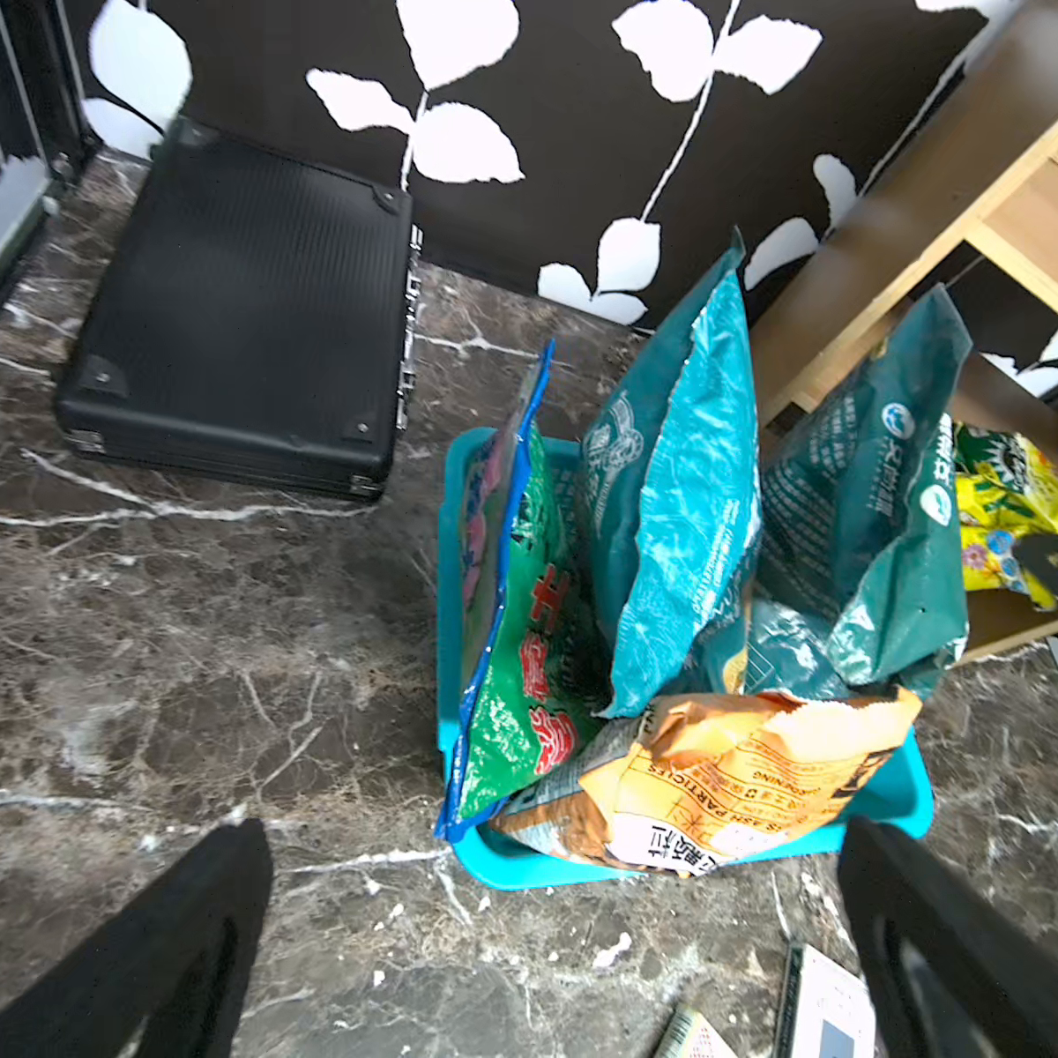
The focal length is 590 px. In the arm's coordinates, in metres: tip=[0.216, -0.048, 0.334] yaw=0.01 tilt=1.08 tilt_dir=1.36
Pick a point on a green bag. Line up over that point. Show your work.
Green bag: pixel (523, 642)
Where the gripper would land: (344, 900)
Gap right in the picture ~ 0.042 m
Gap up in the picture ~ 0.090 m
Picture right, in the arm's axes = (cos(yaw), sin(yaw)) = (cos(0.01), sin(0.01)) = (1.000, 0.010)
Picture up, in the arm's axes = (-sin(yaw), cos(yaw)) = (-0.010, 1.000)
Move = gap right * picture right + gap up * picture up = 0.042 * (1.000, 0.010) + 0.090 * (-0.010, 1.000) = (0.041, 0.090) m
Goal = tip + move = (0.216, -0.048) + (0.041, 0.090) = (0.257, 0.042) m
Distance to move = sqrt(0.041**2 + 0.090**2) = 0.099 m
Already lined up (within 0.02 m)? 0.099 >= 0.02, so no
